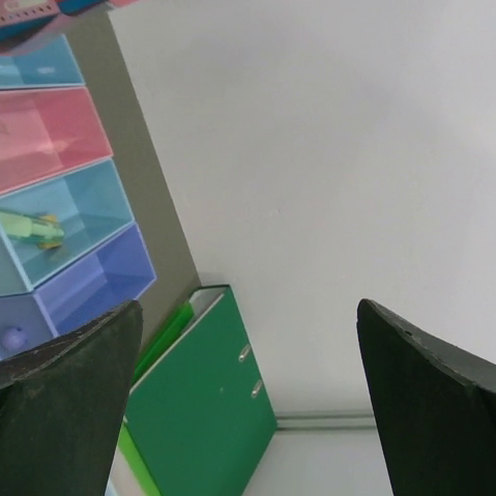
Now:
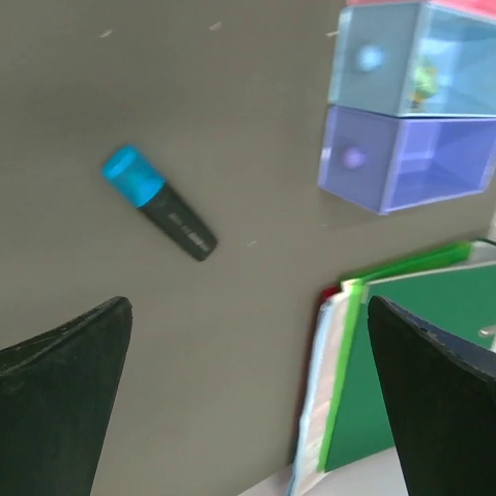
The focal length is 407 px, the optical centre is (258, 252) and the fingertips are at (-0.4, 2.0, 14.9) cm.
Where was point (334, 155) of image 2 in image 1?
out of view
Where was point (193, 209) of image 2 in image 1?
out of view
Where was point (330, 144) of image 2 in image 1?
out of view
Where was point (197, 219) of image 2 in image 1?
out of view
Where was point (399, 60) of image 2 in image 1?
out of view
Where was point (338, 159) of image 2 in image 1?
[2, 345]
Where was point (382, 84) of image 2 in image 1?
out of view
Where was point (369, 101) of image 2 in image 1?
out of view
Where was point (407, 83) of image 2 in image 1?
[18, 263]
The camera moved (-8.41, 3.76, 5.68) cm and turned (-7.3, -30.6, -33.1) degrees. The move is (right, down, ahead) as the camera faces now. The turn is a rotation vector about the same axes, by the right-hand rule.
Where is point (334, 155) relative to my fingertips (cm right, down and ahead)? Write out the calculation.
In image 1: out of view, so can't triangulate
Estimated depth: about 35.5 cm
Right of the camera = (x - centre x) * depth / focal length = (334 - 258) * 35.5 / 407 = 6.6 cm
Down from the camera = (y - centre y) * depth / focal length = (155 - 252) * 35.5 / 407 = -8.5 cm
Offset = (right, down, depth) - fingertips = (6.6, -8.5, 35.5) - (-0.4, 2.0, 14.9) = (7.0, -10.5, 20.6) cm
Between the fingers? no
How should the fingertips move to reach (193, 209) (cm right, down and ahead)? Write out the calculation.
In image 1: out of view, so can't triangulate
Estimated depth: about 31.0 cm
Right of the camera = (x - centre x) * depth / focal length = (193 - 258) * 31.0 / 407 = -5.0 cm
Down from the camera = (y - centre y) * depth / focal length = (209 - 252) * 31.0 / 407 = -3.3 cm
Offset = (right, down, depth) - fingertips = (-5.0, -3.3, 31.0) - (-0.4, 2.0, 14.9) = (-4.6, -5.3, 16.1) cm
Between the fingers? no
